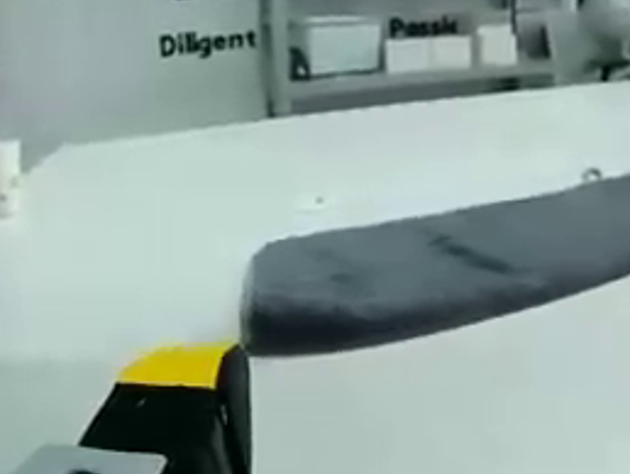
Which has the larger distance to the camera, the long grey towel located at 496,243 or the spot at pixel 169,465?
The long grey towel located at 496,243
From the spot at pixel 367,372, how far is the long grey towel located at 496,243?
~17 centimeters
Compute the depth difference, the spot at pixel 521,47 minus the spot at pixel 426,133.
~188 centimeters
Measure the straight-line distance from the spot at pixel 521,47 to the spot at pixel 76,84.
~256 centimeters
From the camera, how far is the spot at pixel 367,372?
~28 centimeters
Range to the spot at pixel 76,84?
~246 centimeters
